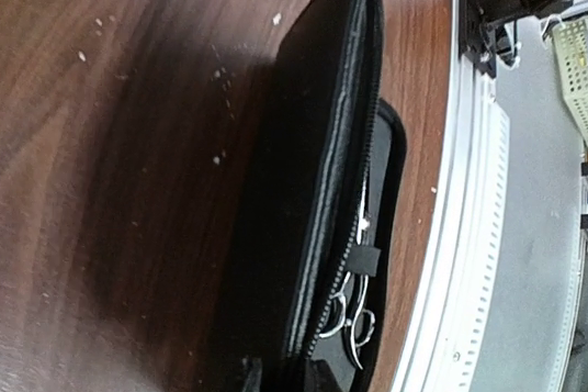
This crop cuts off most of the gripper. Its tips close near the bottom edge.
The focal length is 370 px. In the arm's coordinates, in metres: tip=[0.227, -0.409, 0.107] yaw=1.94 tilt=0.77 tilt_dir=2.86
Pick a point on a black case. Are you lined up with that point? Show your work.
Black case: pixel (330, 141)
Going straight down, the gripper lands at: (282, 376)
Offset right in the picture ≈ 0.013 m
Offset up in the picture ≈ 0.067 m
Picture right, in the arm's axes = (cos(yaw), sin(yaw)) = (cos(1.94), sin(1.94)) = (-0.361, 0.933)
Picture up, in the arm's axes = (-sin(yaw), cos(yaw)) = (-0.933, -0.361)
Move = offset right × picture right + offset up × picture up = 0.013 × (-0.361, 0.933) + 0.067 × (-0.933, -0.361) = (-0.067, -0.012) m
Goal = tip + move = (0.227, -0.409) + (-0.067, -0.012) = (0.160, -0.421) m
Length of the move = √((-0.067)² + (-0.012)²) = 0.068 m
Lined up (within 0.02 m)? 0.068 ≥ 0.02, so no
